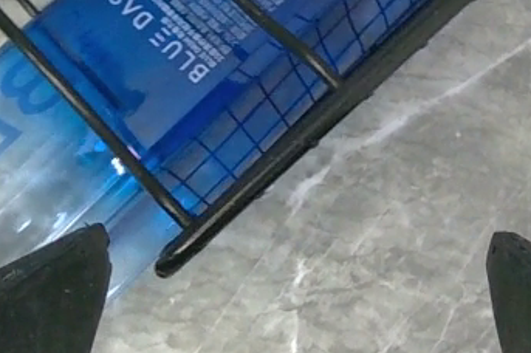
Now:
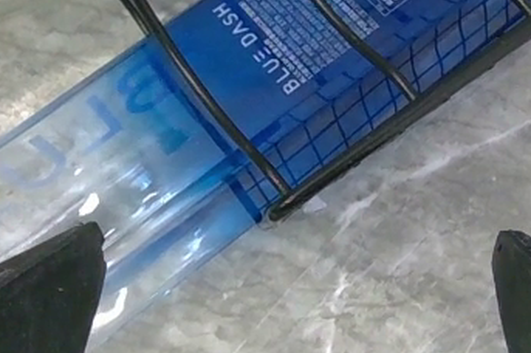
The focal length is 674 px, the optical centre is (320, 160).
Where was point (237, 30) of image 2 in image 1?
[128, 9]
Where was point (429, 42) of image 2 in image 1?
out of view
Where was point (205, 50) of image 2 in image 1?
[95, 36]
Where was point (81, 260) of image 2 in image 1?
on the gripper
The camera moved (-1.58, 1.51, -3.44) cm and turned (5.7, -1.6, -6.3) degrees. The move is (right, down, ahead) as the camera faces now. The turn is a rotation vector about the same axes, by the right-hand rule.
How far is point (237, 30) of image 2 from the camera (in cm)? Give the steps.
In image 1: (128, 9)
Lens distortion: small
Without the rotation = (128, 9) rotated by (-5.7, 1.6, 6.3) degrees = (165, 60)
Shift in x = 165 - 237 = -72 px
Pixels from centre = 165 - 320 = -155 px
Depth = (focal length * move right - pixels from centre * move ahead) / shift = (674 * (-1.58) - (-155) * (-3.44)) / (-72) = (-1064.92 - 533.2) / (-72) = -1598.12 / (-72) = 22.2 cm
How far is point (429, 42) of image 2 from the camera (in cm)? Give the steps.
In image 1: out of view, so can't triangulate
Depth by eye ≈ 23.1 cm
